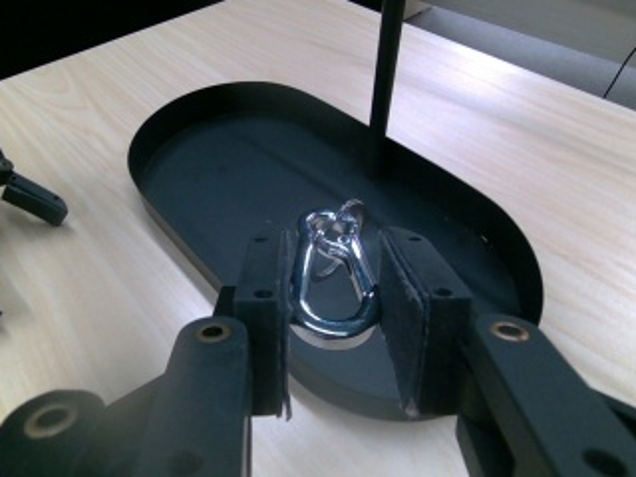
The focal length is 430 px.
Looking at this photo, what's the depth of the tray at 489,239? Roughly is fine. It may not be in the frame, in which case answer "NOT_FOUND". approx. 11 inches
